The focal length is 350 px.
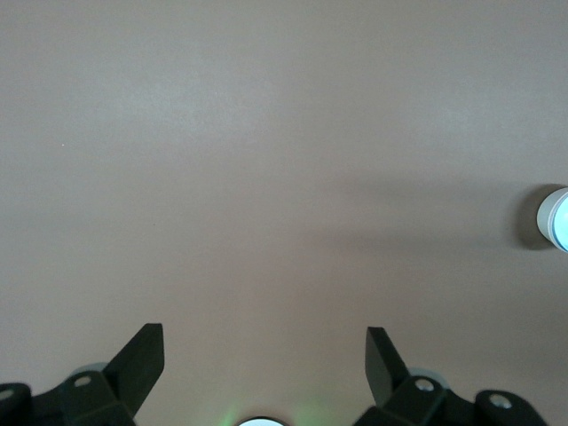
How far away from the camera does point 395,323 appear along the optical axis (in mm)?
646

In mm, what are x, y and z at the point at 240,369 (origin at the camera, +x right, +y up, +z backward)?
(-90, -300, -673)

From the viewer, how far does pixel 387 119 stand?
1.896 feet

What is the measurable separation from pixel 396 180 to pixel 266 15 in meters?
0.35

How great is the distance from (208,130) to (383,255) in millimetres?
381

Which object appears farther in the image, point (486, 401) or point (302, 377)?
point (302, 377)

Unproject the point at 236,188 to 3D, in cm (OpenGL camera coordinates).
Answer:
(-8.8, 5.0, -60.6)

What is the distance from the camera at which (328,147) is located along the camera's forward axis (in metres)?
0.59

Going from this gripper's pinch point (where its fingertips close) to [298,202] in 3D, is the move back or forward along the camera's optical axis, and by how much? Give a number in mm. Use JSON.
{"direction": "forward", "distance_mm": 444}

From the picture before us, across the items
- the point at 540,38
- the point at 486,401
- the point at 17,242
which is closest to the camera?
the point at 486,401

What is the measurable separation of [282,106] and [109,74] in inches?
11.66

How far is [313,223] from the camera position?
2.016ft

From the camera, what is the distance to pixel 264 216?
614mm

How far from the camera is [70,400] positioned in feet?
0.32

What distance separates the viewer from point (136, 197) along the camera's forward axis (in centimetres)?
61.3

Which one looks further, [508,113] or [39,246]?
[39,246]

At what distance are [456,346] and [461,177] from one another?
12.64 inches

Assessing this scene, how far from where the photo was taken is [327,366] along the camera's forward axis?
2.187 ft

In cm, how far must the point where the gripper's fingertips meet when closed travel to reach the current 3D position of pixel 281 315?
50.0

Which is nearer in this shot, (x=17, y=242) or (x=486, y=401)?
(x=486, y=401)

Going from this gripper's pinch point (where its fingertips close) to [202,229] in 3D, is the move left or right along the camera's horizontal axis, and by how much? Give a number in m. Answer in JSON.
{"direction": "left", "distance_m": 0.141}

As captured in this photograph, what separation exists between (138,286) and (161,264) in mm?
65

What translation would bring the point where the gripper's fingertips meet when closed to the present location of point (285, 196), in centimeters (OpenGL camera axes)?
(0.8, 9.8, -44.2)

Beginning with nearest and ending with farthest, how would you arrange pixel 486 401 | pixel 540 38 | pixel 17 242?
pixel 486 401 < pixel 540 38 < pixel 17 242

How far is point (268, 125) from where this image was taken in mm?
584

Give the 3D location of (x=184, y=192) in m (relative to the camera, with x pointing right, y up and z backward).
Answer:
(-0.182, 0.044, -0.609)

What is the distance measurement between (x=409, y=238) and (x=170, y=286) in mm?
448
